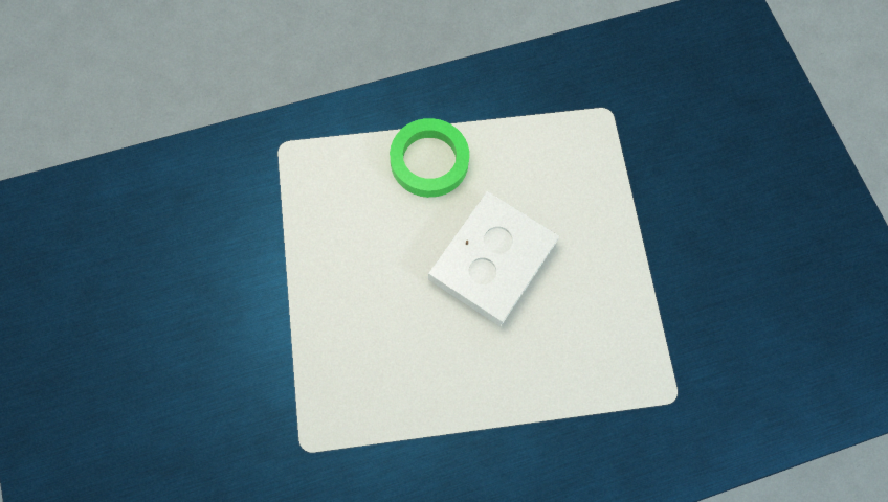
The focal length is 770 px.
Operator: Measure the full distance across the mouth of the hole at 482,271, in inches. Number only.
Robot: 1.5
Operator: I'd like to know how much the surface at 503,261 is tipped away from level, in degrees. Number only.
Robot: 0
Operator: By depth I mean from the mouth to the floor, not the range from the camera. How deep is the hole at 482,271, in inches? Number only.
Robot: 0.3
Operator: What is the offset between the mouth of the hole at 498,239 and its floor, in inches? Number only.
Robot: 0.3
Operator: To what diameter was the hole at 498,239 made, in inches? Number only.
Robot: 1.5
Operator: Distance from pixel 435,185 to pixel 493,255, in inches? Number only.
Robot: 5.1
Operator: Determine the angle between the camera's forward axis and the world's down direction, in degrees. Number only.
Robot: 19
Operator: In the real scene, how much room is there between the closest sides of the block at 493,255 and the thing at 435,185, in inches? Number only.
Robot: 1.7
